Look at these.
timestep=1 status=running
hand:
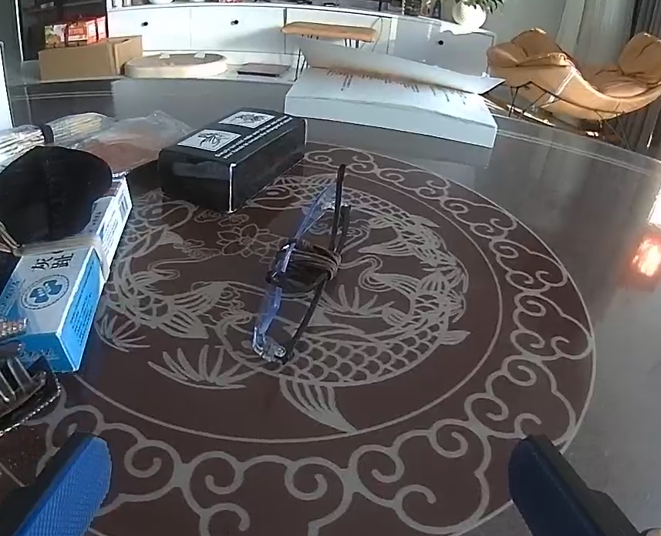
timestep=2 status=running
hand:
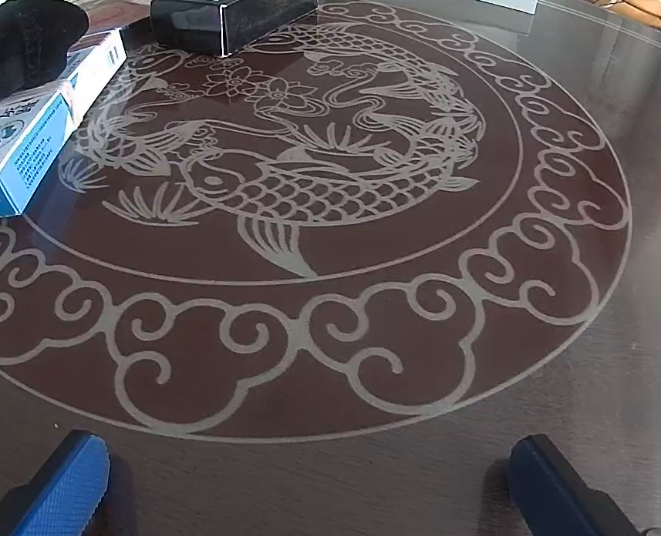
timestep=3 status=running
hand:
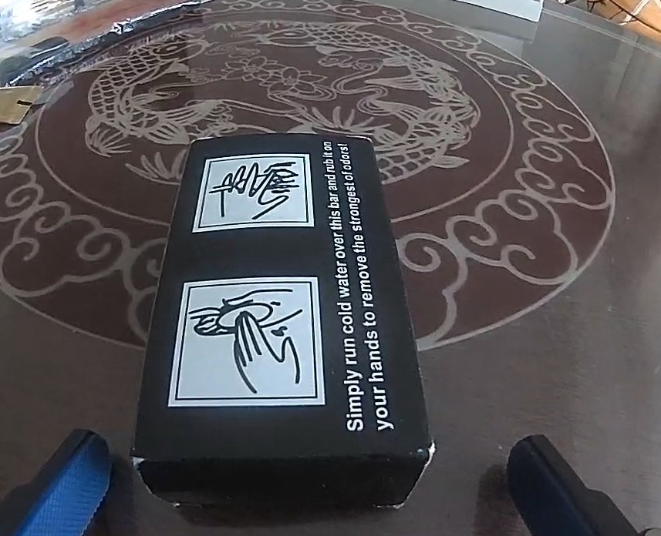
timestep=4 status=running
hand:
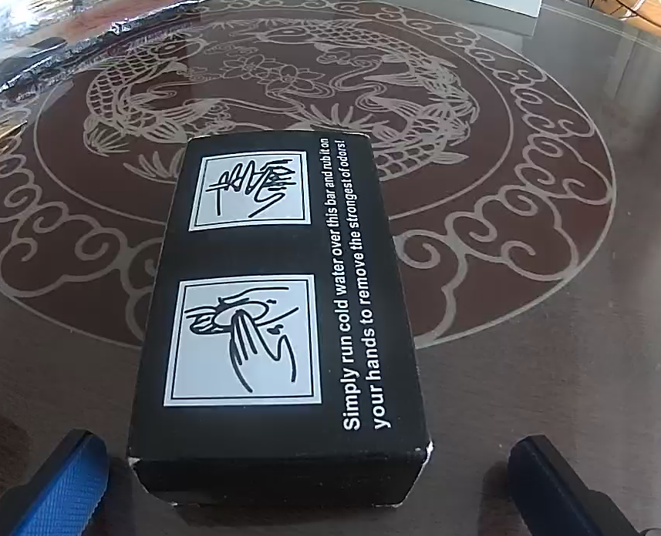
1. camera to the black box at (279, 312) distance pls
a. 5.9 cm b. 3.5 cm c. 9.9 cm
c
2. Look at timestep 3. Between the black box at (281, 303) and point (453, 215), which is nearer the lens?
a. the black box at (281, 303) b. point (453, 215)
a
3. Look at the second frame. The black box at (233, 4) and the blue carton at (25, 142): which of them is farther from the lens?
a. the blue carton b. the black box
b
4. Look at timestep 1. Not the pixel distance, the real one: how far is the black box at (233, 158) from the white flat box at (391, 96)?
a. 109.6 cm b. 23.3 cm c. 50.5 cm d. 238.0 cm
b
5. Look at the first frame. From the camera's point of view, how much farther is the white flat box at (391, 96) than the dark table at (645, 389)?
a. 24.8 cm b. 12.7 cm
a
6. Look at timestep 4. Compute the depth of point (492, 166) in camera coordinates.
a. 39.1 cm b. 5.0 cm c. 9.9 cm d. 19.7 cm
d
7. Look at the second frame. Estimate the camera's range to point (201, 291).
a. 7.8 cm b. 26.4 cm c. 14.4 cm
c
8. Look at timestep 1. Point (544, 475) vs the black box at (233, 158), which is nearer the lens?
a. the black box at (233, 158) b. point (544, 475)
b
